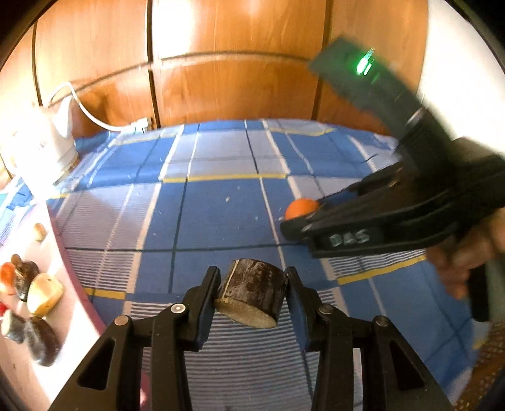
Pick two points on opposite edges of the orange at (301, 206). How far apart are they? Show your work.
Actual size ≈ 3.3 cm
Edge pixels: (285, 211), (318, 202)
Apparent size = sqrt((318 - 285)^2 + (211 - 202)^2) = 34 px
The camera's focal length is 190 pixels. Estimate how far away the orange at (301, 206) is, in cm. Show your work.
Depth = focal length * actual size / apparent size = 190 * 3.3 / 34 = 18.4 cm
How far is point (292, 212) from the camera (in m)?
0.17
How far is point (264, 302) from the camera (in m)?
0.08
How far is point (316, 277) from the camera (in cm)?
15.5
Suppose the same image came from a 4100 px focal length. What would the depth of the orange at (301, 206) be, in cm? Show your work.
Depth = focal length * actual size / apparent size = 4100 * 3.3 / 34 = 397.9 cm
